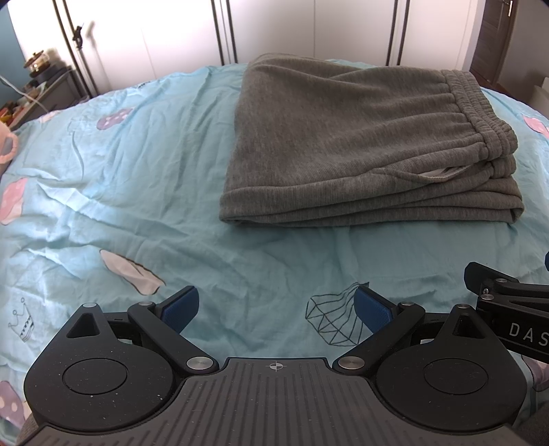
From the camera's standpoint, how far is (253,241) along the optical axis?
22.5 cm

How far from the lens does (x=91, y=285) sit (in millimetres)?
204

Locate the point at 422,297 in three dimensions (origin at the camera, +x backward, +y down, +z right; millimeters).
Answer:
(-176, 56, 116)

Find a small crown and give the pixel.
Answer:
[21,323]

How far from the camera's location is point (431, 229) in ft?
0.691

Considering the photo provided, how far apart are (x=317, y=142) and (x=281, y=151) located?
0.137ft

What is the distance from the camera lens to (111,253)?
217 mm

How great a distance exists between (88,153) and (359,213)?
0.410m

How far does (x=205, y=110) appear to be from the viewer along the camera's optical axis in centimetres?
32.9

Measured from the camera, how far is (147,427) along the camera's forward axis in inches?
1.41

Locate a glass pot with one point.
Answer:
(38, 62)

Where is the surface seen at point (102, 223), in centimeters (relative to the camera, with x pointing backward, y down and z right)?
(-24.5, -0.4, -19.6)

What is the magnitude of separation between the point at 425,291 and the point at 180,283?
0.201 m

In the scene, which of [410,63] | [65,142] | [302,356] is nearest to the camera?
[302,356]

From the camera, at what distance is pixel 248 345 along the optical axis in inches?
6.79

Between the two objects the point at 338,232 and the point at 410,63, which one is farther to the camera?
the point at 410,63

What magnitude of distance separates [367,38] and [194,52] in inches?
32.19

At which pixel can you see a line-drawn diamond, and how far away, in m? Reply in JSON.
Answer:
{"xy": [335, 319], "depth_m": 0.180}

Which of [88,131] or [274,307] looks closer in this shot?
[274,307]

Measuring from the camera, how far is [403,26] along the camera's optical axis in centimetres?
83.3
